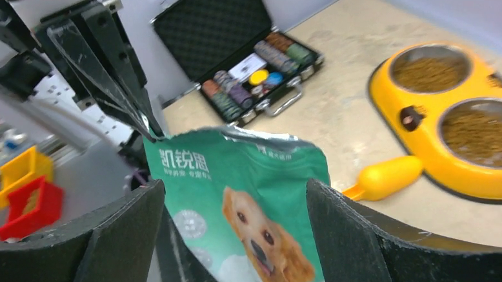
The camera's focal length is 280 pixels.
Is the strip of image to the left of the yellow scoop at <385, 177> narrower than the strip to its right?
No

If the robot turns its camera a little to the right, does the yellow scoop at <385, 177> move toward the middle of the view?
Yes

